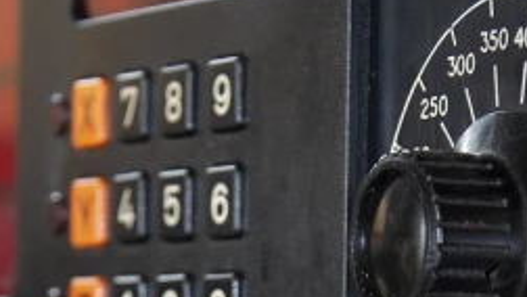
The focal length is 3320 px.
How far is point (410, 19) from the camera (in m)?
0.571
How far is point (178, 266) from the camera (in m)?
0.625
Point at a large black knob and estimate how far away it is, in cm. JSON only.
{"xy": [469, 243], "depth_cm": 52.8}
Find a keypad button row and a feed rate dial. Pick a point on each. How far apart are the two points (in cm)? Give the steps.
Keypad button row: pixel (170, 107), depth ≈ 62.6 cm
Feed rate dial: pixel (515, 214), depth ≈ 53.1 cm
Gap across the image ≈ 6.3 cm
Depth gap = 62.6 − 53.1 = 9.5 cm
Total distance = √(gap across the image² + depth gap²) = √(6.3² + 9.5²) = 11.4 cm
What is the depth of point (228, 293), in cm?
60.9
